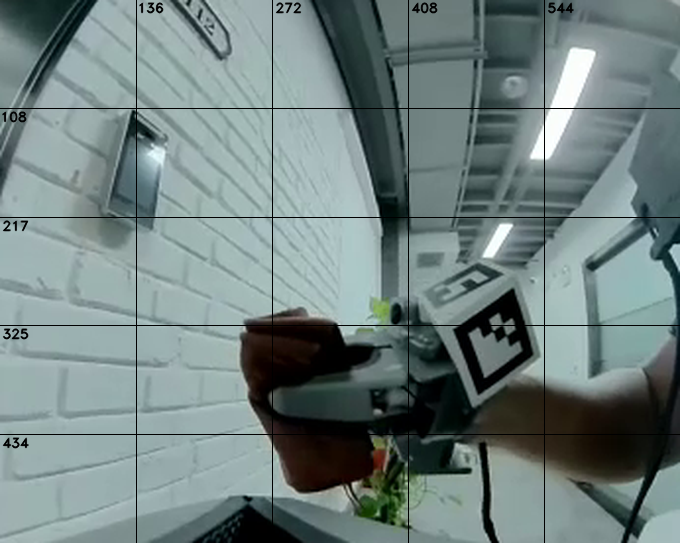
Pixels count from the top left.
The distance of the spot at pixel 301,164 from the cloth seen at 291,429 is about 1016mm.
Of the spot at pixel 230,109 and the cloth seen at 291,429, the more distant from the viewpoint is the spot at pixel 230,109.
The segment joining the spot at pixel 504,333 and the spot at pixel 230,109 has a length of 679mm.
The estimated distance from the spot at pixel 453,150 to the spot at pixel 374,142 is 815mm.
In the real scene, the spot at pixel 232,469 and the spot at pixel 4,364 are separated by 503mm, point to point.
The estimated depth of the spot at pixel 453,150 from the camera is 2808mm.
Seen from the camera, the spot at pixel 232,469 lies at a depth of 502mm.
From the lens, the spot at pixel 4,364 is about 151mm away.
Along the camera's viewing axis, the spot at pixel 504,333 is 192mm out.
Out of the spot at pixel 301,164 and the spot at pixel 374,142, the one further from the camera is the spot at pixel 374,142.
